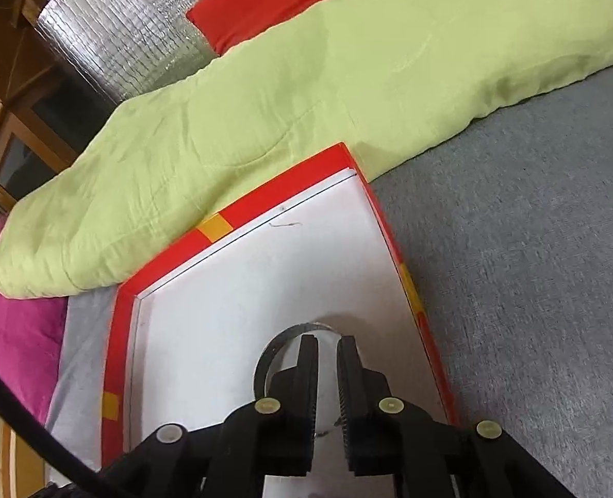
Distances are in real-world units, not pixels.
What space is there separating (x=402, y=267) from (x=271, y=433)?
89mm

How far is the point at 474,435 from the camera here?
0.061 meters

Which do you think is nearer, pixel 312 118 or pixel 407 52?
pixel 407 52

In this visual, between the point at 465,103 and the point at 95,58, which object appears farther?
the point at 95,58

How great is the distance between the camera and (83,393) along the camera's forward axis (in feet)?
0.943

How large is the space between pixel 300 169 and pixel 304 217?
0.035 meters

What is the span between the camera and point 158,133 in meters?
0.284

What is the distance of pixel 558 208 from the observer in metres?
0.136

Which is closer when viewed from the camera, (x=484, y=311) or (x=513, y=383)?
(x=513, y=383)

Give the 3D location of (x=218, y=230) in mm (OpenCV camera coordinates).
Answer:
(-73, -16, 256)

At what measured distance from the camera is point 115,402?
0.223 m

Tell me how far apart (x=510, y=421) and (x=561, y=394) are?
26 millimetres

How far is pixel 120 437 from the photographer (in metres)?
0.206

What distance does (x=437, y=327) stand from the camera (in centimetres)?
14.2

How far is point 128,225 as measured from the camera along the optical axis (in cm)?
27.1

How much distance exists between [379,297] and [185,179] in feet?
0.621

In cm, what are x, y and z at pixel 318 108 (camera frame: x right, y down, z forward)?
(0.9, -11.1, 23.2)

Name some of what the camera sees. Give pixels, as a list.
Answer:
- bangle (269, 353)
